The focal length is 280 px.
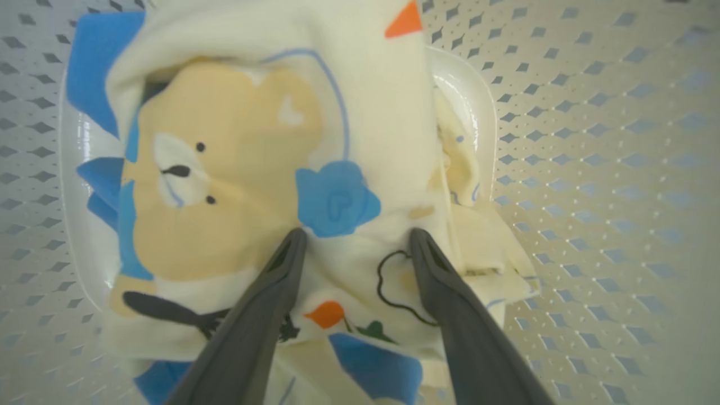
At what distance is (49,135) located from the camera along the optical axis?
130 mm

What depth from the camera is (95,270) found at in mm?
149

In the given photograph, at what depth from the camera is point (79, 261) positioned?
145 millimetres

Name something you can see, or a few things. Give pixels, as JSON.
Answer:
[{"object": "clothes", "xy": [236, 169]}]

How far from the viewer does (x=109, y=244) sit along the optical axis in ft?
0.489

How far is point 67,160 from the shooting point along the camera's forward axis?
0.135 metres

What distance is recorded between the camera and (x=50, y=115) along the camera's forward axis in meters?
0.129

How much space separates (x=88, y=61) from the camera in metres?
0.119
